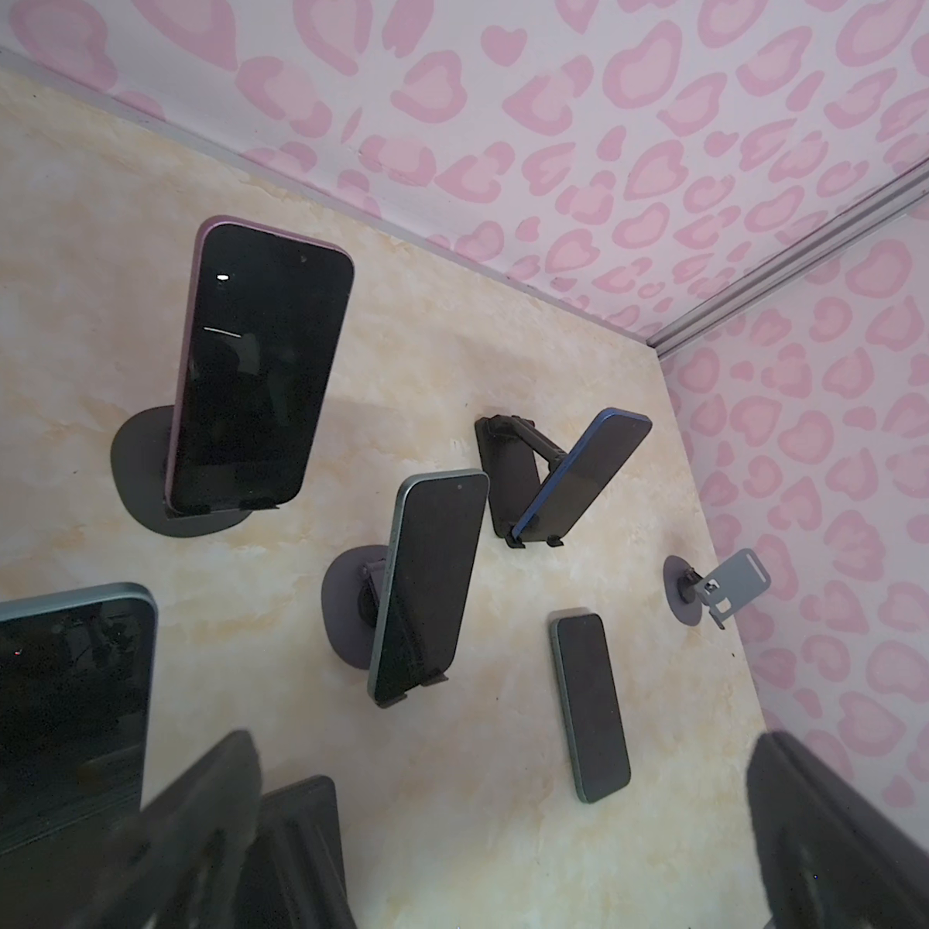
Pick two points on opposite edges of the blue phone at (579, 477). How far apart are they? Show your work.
Actual size ~ 14.6 cm
Endpoints: (529, 541), (631, 413)
Size in the image = sqrt((631 - 529)**2 + (541 - 413)**2) = 164 px
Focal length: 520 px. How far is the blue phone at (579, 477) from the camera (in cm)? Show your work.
Depth = focal length * actual size / size in the image = 520 * 14.6 / 164 = 46.3 cm
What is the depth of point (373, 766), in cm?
34.4
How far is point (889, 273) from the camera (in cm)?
68.2
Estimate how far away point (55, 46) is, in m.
0.365
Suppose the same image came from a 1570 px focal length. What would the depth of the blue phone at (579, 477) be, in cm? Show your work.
Depth = focal length * actual size / size in the image = 1570 * 14.6 / 164 = 139.8 cm
